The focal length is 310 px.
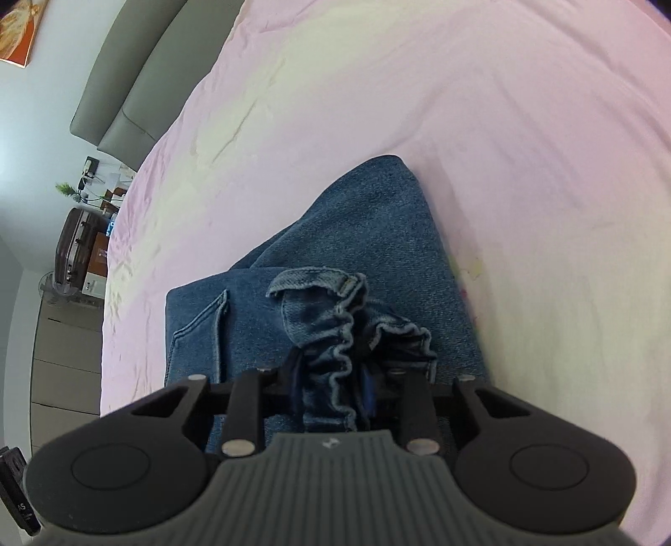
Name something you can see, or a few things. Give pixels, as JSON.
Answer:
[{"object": "elastic waistband", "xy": [336, 336]}]

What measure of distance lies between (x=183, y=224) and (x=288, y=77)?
278 millimetres

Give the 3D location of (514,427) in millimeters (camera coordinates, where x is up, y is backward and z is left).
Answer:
(-34, -58, -42)

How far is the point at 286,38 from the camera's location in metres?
0.40

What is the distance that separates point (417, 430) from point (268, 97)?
0.43 meters

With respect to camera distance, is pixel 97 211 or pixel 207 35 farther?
pixel 97 211

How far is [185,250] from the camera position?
16.43 inches

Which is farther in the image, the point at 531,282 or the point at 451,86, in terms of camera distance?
the point at 451,86

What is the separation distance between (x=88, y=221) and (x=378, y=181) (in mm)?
2147

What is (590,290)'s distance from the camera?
11.0 cm

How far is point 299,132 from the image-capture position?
11.27 inches

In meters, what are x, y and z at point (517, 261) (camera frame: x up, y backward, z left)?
(0.011, -0.141, -0.094)

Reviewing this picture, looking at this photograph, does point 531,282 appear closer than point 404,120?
Yes

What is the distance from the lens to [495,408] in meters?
0.07

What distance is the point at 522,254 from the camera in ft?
0.46

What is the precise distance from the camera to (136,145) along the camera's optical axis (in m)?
1.03

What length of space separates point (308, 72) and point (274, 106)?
6.2 centimetres

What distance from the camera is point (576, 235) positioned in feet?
0.40
